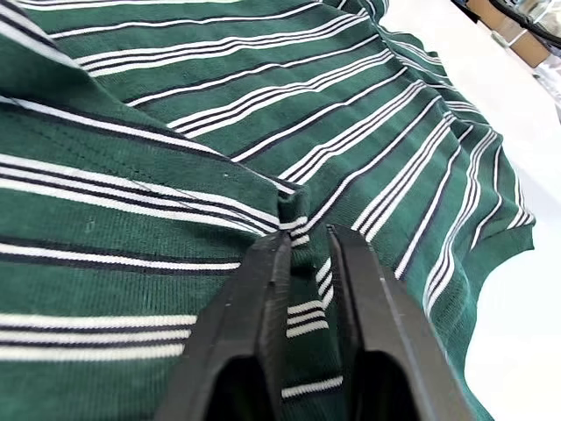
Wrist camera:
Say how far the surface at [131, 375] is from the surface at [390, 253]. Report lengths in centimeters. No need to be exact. Approx. 10 centimeters.
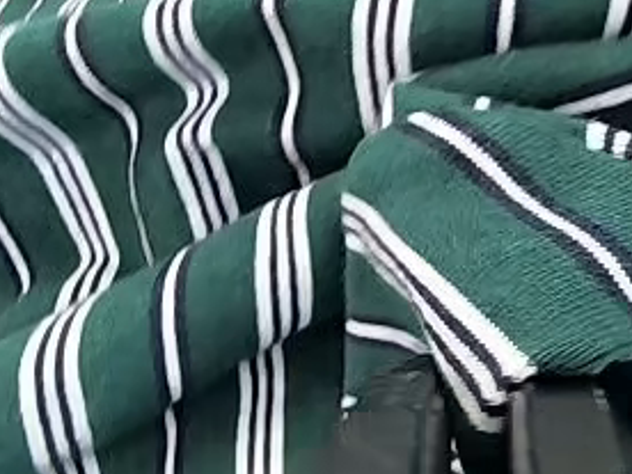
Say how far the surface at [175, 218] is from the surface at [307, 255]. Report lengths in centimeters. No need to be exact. Approx. 5 centimeters.
